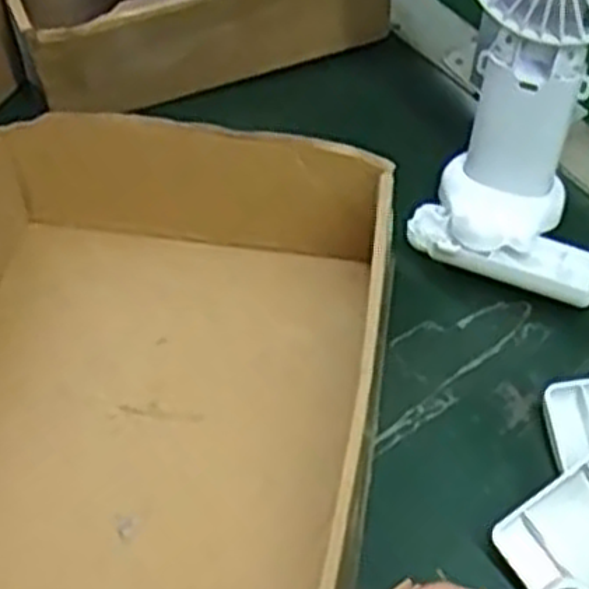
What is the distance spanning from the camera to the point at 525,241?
1.554 ft

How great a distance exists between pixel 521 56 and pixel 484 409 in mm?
161

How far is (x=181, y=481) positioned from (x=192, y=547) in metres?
0.030

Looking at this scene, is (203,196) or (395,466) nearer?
(395,466)

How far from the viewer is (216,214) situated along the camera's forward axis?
1.601 feet

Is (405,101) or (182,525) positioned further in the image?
(405,101)

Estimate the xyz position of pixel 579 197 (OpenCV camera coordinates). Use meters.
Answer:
(0.148, -0.050, 0.495)

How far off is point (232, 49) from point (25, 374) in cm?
20.6

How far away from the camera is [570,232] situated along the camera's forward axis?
1.603 ft

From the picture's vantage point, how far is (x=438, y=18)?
597 mm

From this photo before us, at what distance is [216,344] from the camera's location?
45.3cm

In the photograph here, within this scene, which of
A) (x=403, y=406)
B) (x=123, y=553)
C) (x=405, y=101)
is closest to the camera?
(x=123, y=553)

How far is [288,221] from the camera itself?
1.578 ft

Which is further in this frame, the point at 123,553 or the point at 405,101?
the point at 405,101

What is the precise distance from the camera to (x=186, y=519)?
40.6cm

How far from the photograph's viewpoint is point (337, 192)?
17.92 inches

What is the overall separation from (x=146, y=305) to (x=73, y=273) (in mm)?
43

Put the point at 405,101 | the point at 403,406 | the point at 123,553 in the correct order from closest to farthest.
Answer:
the point at 123,553, the point at 403,406, the point at 405,101

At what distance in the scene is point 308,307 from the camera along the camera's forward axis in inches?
18.27

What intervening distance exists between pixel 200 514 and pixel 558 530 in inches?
5.88

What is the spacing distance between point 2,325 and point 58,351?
0.034 m

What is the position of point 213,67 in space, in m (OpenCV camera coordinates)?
(-0.044, -0.124, 0.537)

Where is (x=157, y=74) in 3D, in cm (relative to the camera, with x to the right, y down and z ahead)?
(-7.4, -11.8, 52.8)
